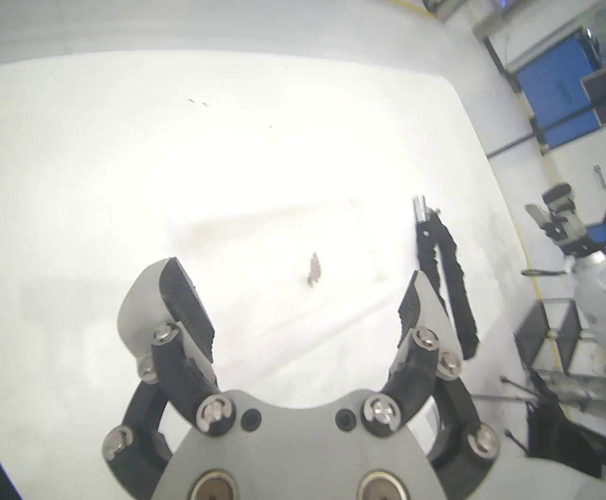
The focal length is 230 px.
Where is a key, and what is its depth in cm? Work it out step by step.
Position in the image: (313, 276)
Edge pixels: (312, 286), (317, 257)
Size in the image = sqrt((317 - 312)**2 + (286 - 257)**2) = 29 px
Actual size ~ 3.7 cm
Distance = focal length * actual size / size in the image = 230 * 3.7 / 29 = 29.3 cm
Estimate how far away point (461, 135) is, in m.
0.547
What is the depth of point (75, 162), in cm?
19.1
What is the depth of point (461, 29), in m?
2.663
